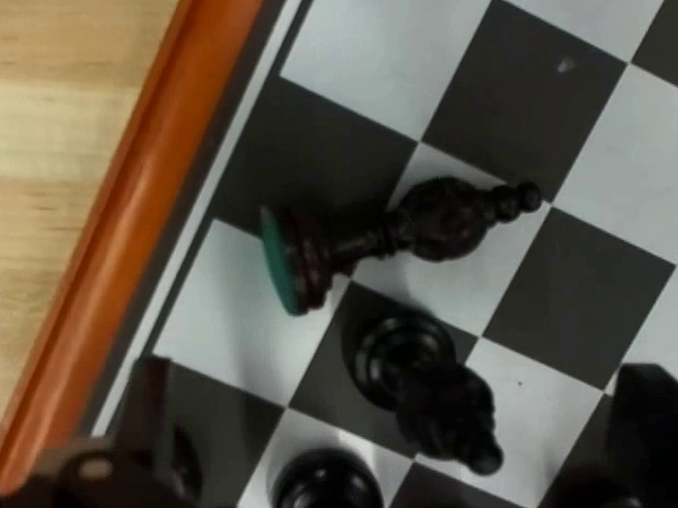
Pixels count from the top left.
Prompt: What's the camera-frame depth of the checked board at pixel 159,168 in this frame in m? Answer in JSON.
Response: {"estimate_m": 0.204}

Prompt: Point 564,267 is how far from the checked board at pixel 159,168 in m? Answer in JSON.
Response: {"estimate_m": 0.112}

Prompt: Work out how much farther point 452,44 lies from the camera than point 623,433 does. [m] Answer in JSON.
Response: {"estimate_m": 0.050}

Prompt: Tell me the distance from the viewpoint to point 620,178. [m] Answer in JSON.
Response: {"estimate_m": 0.223}

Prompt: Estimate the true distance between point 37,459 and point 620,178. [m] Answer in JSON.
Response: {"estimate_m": 0.173}

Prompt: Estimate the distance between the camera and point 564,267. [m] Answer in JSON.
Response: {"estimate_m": 0.225}

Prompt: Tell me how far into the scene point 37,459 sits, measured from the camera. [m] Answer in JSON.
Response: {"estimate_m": 0.207}

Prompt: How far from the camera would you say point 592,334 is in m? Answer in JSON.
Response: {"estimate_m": 0.230}

